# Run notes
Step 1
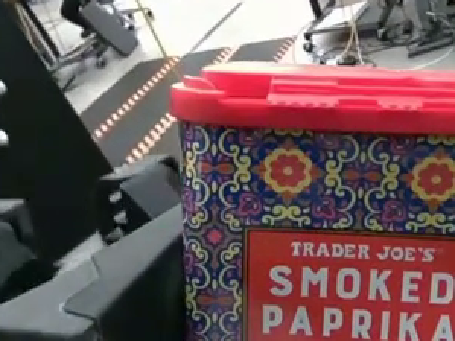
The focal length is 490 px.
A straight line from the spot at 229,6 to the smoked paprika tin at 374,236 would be 4.543 metres long.
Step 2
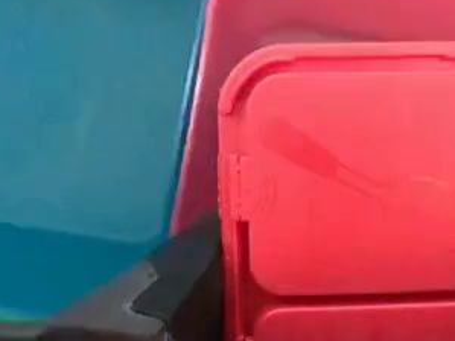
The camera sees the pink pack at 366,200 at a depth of 0.074 metres.
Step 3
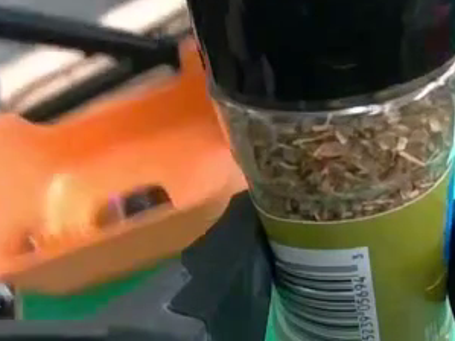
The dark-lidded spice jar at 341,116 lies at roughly 0.068 metres from the camera.
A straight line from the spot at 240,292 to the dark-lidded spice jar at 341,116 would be 0.031 metres long.
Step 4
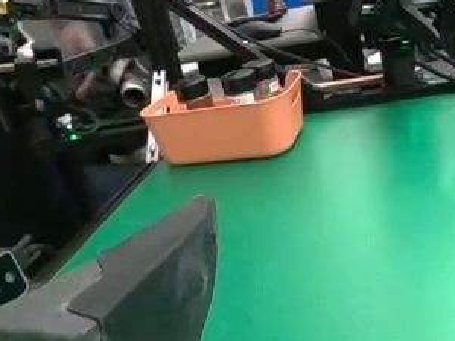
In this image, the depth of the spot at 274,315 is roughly 0.369 metres.
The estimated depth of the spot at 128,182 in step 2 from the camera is 0.214 metres.
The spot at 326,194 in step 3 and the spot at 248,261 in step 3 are 0.017 metres apart.
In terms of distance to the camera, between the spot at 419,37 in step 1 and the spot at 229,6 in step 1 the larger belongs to the spot at 229,6 in step 1.
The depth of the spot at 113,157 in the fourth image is 0.953 metres.
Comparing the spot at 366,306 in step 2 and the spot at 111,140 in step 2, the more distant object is the spot at 111,140 in step 2.
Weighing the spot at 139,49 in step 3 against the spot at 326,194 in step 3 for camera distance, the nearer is the spot at 326,194 in step 3.
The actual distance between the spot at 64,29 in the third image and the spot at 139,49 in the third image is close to 0.056 metres.
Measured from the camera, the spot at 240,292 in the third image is 0.077 metres away.
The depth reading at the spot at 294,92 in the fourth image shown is 0.657 metres.
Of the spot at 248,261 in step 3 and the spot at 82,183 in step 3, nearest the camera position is the spot at 248,261 in step 3.
